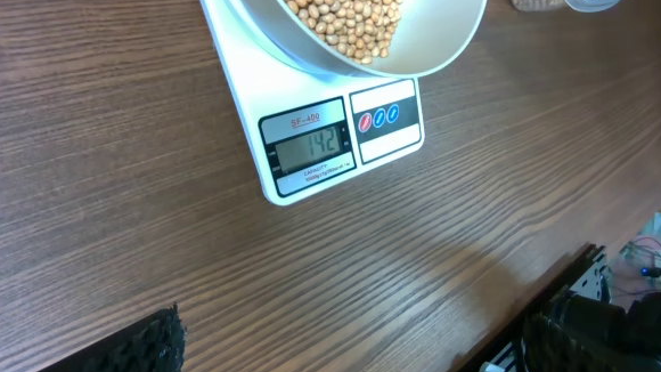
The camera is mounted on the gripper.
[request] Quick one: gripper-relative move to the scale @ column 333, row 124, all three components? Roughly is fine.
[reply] 21 mm left, 4 mm up and 193 mm forward
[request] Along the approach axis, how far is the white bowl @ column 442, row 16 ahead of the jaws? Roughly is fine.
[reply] about 200 mm
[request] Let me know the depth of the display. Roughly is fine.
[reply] about 260 mm
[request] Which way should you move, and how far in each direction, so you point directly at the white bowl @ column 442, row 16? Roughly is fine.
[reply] 53 mm right and 74 mm up
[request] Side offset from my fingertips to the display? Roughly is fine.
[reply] 35 mm left
